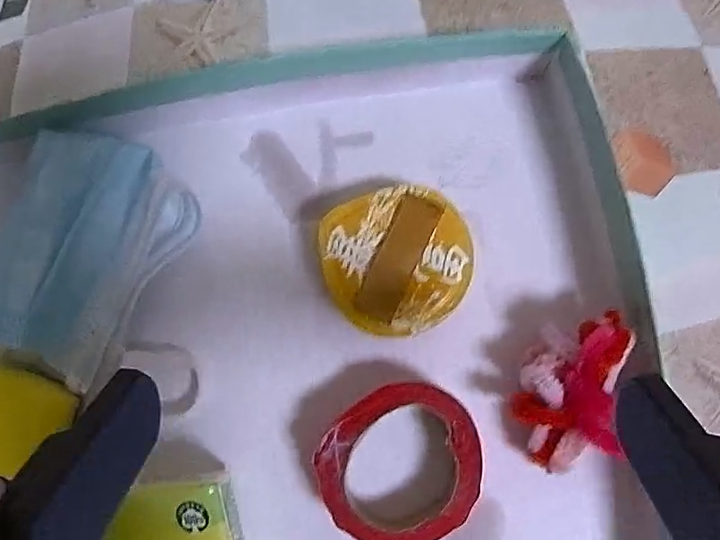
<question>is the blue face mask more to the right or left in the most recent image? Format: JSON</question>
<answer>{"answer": "left"}</answer>
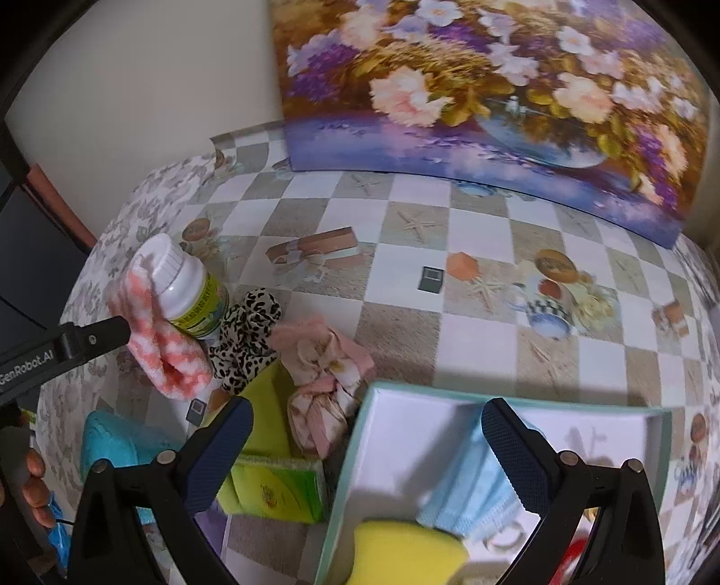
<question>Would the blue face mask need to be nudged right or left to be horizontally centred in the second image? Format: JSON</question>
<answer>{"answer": "left"}</answer>
